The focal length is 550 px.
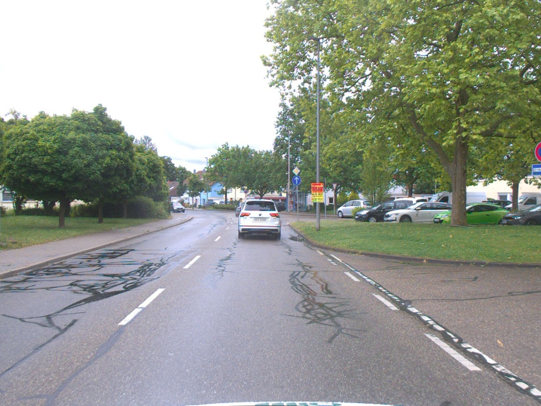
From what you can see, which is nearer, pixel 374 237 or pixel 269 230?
pixel 374 237

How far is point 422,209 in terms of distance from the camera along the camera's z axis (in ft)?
105

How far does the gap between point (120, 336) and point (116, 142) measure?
69.6 ft

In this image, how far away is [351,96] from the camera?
2762 cm

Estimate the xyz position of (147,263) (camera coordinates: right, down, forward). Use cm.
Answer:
(-325, 151, 1439)

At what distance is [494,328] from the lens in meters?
7.12

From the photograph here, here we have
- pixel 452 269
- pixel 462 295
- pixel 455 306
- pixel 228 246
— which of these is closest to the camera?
pixel 455 306

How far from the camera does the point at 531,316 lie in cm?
777

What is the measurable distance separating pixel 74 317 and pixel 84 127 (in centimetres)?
1961

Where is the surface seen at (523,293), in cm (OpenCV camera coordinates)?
(451, 154, 977)

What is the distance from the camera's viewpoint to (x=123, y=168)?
89.4ft

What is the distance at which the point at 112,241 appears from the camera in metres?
21.8

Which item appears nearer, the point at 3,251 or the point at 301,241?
the point at 3,251

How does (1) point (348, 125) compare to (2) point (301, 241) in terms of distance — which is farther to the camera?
(1) point (348, 125)

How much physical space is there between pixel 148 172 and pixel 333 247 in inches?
955

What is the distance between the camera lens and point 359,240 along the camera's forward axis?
63.7 feet

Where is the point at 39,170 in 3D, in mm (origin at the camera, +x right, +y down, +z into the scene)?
(-10413, -1388, 24620)

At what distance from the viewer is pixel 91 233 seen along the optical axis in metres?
25.1

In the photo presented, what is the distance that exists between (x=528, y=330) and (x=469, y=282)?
4261mm

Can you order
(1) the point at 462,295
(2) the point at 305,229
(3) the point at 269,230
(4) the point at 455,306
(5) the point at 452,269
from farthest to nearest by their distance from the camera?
(2) the point at 305,229, (3) the point at 269,230, (5) the point at 452,269, (1) the point at 462,295, (4) the point at 455,306

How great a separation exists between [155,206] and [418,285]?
36078 millimetres

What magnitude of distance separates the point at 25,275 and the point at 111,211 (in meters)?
30.4

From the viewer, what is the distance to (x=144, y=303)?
28.2 ft
